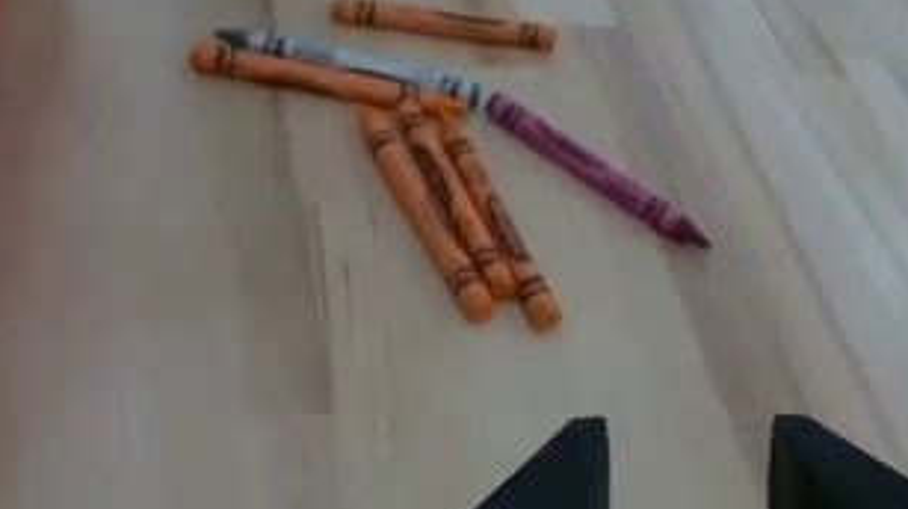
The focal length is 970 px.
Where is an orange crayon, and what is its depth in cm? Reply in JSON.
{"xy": [391, 155], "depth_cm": 30.7}
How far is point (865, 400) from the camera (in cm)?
29.9
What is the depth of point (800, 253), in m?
0.334
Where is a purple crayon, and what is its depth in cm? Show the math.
Location: (516, 119)
Endpoints: (488, 100), (709, 248)
Apparent span = sqrt((709 - 488)^2 + (248 - 100)^2) = 266 px
Actual span: about 9.3 cm
Distance = focal length * actual span / apparent span = 970 * 9.3 / 266 = 33.9 cm
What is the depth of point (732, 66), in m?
0.394
